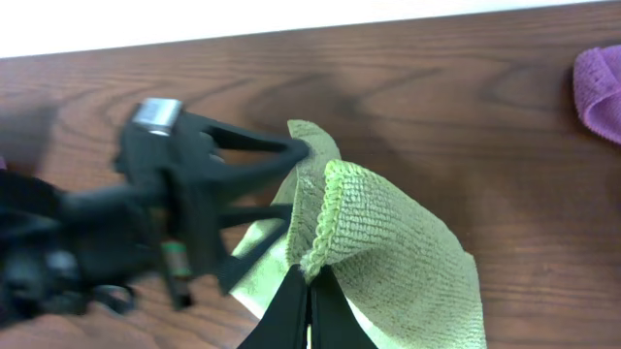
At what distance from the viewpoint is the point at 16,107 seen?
17.14 inches

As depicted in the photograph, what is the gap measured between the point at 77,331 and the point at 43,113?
0.29 m

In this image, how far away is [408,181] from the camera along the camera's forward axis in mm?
280

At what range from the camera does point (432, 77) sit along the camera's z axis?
0.31 meters

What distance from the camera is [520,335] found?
227 mm

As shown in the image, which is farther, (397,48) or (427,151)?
(397,48)

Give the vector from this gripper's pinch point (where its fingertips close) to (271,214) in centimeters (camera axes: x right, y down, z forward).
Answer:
(-2.6, -0.5, 13.4)

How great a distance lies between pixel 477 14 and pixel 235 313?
374 mm

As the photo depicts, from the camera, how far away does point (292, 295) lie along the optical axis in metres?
0.07

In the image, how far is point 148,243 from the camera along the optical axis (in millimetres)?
139

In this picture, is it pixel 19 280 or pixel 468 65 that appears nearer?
pixel 19 280

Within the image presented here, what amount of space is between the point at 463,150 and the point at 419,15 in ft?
0.52

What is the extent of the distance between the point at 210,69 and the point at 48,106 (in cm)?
24.1

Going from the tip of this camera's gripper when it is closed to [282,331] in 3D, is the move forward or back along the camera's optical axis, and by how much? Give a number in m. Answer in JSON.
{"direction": "back", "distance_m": 0.037}

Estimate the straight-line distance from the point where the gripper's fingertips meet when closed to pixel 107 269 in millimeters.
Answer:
105

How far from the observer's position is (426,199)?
272mm

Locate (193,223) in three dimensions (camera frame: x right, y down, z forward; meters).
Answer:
(-0.051, 0.022, 0.140)

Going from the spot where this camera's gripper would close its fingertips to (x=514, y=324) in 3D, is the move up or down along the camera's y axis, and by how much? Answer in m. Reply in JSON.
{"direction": "down", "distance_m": 0.077}

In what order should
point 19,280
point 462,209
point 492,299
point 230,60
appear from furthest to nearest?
point 230,60 → point 462,209 → point 492,299 → point 19,280

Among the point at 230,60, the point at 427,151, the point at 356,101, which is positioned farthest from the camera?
the point at 230,60

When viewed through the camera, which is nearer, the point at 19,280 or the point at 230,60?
the point at 19,280

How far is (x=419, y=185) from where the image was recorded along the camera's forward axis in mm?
277

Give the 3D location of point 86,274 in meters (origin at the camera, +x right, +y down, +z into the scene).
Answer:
(-0.100, 0.046, 0.141)

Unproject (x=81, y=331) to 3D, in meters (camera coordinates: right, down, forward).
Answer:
(-0.223, 0.156, 0.308)

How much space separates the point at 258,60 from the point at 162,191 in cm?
26.0

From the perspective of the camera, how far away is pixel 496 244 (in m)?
0.25

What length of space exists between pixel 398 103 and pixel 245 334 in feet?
0.84
